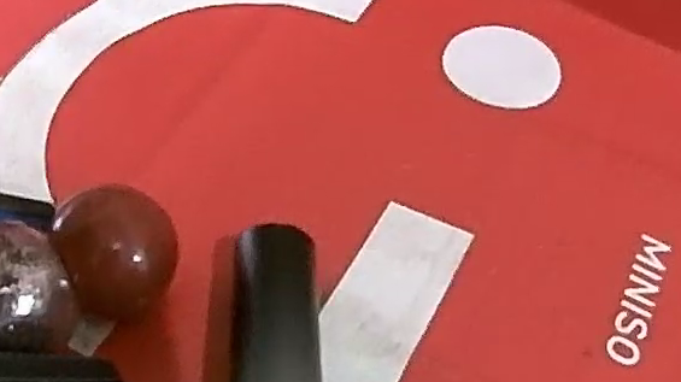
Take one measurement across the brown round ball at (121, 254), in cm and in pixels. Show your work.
Physical span: about 2.6 cm
Edge pixels: (91, 188), (149, 313)
Apparent span = sqrt((149 - 91)^2 + (313 - 188)^2) = 138 px
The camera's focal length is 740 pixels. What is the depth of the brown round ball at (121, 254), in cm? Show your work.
Distance from the camera = focal length * physical span / apparent span = 740 * 2.6 / 138 = 13.9 cm
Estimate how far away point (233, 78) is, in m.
0.186
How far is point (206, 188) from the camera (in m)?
0.167
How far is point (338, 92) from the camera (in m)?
0.183
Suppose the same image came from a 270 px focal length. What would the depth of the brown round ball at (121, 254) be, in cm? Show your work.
Distance from the camera = focal length * physical span / apparent span = 270 * 2.6 / 138 = 5.1 cm
